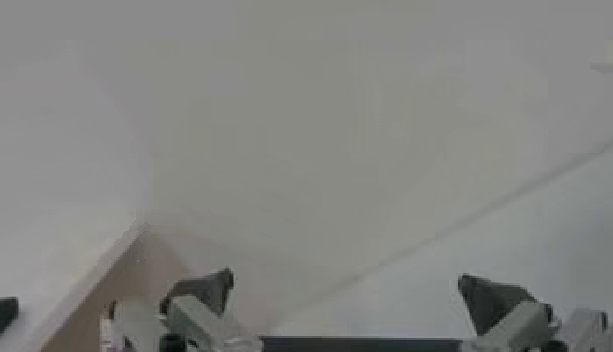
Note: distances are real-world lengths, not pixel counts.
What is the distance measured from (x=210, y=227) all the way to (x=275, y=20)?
26.2 centimetres

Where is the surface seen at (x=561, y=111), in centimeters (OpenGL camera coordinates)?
(29.3, 7.4, -65.2)

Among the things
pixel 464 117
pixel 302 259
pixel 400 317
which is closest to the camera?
pixel 400 317

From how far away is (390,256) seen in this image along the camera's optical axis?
28.37 inches

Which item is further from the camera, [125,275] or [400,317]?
[125,275]

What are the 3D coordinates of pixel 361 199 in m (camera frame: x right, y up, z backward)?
(0.067, -0.027, -0.696)

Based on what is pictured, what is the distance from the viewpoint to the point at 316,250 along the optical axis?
722 millimetres

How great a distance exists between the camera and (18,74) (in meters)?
0.650

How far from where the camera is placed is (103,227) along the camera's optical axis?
2.353 ft

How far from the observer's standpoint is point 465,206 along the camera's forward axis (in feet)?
2.280

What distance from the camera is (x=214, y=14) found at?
2.051 ft

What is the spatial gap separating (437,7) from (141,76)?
0.337m

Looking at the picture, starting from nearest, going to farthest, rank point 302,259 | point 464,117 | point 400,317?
point 400,317
point 464,117
point 302,259

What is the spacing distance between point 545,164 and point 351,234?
0.245 metres

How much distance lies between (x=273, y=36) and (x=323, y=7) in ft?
0.204

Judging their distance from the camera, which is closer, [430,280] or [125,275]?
[430,280]

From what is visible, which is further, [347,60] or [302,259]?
[302,259]

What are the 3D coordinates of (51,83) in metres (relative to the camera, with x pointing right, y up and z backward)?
(-0.285, 0.104, -0.653)

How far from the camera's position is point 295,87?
65.1cm

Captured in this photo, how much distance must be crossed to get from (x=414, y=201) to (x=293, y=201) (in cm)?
14.6

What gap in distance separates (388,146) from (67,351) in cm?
48.1

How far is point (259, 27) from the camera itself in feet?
2.064

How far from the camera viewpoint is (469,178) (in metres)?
0.683
